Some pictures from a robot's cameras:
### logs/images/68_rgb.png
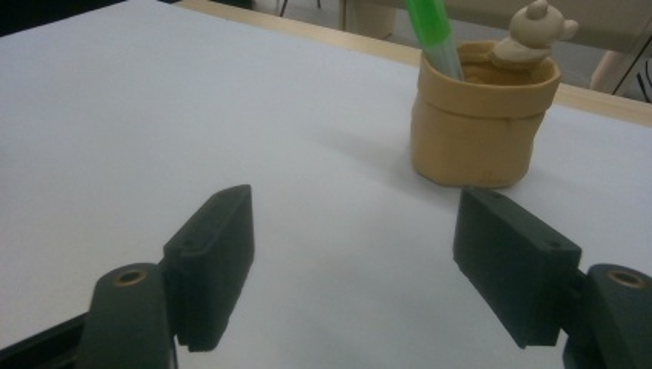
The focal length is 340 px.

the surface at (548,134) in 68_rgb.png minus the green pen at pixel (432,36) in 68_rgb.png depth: 0.082m
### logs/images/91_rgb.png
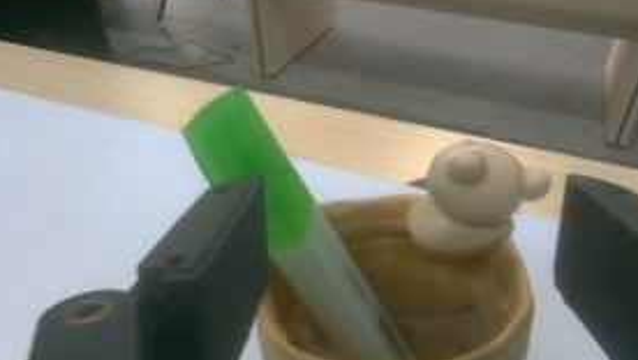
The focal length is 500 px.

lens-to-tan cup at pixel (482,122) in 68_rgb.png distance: 0.188m
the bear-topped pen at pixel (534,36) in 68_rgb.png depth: 0.189m
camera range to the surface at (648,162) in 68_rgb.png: 0.253m
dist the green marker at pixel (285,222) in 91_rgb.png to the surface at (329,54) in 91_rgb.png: 1.911m
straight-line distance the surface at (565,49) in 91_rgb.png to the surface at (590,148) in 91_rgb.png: 0.715m
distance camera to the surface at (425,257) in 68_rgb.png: 0.193m
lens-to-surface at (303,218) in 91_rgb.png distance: 0.142m
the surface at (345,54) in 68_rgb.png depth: 0.386m
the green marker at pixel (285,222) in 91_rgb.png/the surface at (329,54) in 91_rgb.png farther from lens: the surface at (329,54) in 91_rgb.png
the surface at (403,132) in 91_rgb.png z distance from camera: 0.370m
